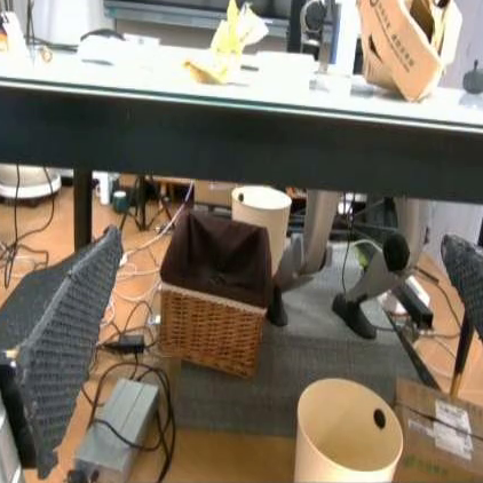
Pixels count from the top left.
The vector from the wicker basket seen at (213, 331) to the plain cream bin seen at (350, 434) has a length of 0.42 m.
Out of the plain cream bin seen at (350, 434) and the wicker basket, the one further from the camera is the wicker basket.
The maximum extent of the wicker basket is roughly 0.28 m.
